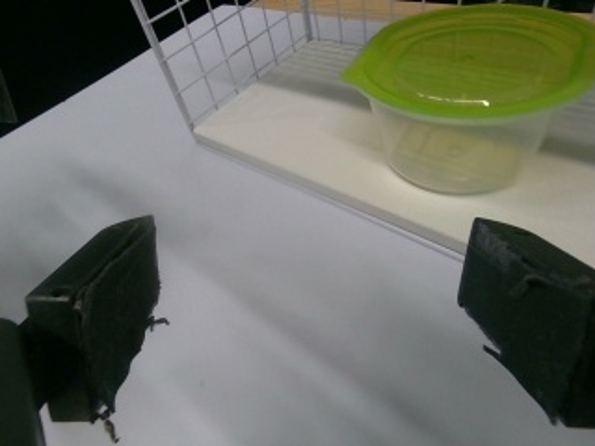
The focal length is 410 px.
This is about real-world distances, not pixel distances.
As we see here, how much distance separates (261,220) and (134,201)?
0.336 feet

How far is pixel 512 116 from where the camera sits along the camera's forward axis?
0.164m

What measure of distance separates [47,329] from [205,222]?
20.3 cm

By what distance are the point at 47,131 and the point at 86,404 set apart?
1.338ft

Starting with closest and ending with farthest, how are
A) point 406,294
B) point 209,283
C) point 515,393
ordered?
point 515,393 → point 406,294 → point 209,283

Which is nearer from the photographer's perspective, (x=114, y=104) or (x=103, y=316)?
(x=103, y=316)

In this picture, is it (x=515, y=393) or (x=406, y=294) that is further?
(x=406, y=294)

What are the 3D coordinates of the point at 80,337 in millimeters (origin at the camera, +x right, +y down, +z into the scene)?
(-34, 18, 61)

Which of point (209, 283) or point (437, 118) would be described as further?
point (209, 283)

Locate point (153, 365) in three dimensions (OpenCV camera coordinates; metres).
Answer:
(-0.072, 0.071, 0.198)

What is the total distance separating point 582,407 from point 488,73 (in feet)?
0.526

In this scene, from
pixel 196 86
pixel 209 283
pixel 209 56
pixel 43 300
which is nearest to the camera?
pixel 43 300

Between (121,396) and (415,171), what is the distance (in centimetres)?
18.7

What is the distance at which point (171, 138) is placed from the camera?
1.104 ft

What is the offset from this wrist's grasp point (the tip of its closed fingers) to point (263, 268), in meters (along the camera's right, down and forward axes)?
(-0.021, 0.019, 0.116)

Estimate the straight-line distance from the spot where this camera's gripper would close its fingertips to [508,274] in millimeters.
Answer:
51

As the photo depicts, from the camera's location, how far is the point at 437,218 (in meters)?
0.214

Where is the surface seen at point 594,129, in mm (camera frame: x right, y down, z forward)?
(165, -53, 237)

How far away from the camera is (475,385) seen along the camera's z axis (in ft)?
0.558

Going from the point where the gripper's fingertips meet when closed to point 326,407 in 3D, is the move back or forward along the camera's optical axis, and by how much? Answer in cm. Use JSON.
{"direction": "forward", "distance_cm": 6.0}

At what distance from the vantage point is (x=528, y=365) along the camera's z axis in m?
0.077

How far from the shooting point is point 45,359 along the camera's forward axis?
62 mm

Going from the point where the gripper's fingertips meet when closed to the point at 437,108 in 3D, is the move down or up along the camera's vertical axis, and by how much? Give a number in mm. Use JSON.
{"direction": "up", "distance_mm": 54}

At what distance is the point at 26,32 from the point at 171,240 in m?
0.450

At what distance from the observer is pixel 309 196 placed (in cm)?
26.2

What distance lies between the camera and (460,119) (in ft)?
0.548

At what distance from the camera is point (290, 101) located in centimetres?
31.4
